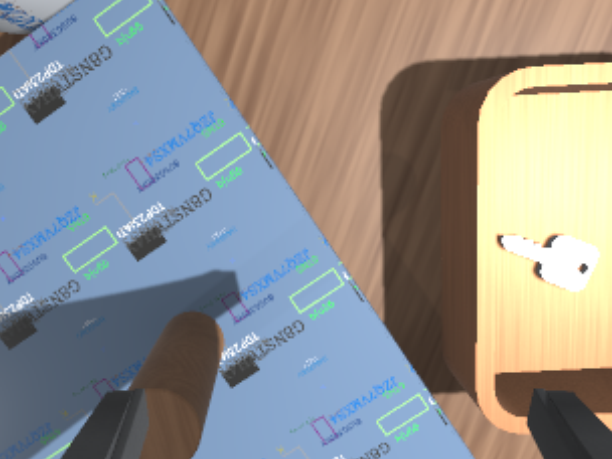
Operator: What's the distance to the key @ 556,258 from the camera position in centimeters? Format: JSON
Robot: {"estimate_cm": 24.0}
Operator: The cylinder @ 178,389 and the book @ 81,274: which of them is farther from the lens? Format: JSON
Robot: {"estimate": "book"}
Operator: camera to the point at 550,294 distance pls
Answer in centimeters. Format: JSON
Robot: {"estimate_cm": 24.6}
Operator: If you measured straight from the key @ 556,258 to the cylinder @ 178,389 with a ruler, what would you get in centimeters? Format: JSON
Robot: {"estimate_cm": 15.8}
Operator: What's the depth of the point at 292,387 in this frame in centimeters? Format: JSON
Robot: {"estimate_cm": 22.6}
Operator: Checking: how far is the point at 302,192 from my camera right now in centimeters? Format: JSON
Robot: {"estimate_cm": 23.8}
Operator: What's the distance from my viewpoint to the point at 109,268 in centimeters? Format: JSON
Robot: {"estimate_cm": 21.6}
